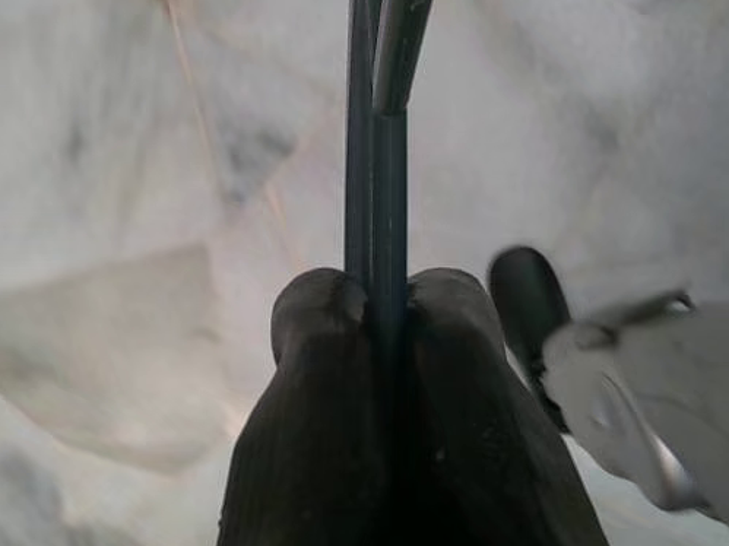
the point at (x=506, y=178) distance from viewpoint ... 0.602 m
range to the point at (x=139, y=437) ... 0.659 m
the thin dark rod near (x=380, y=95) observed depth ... 0.088 m
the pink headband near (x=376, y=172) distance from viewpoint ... no pink headband in view
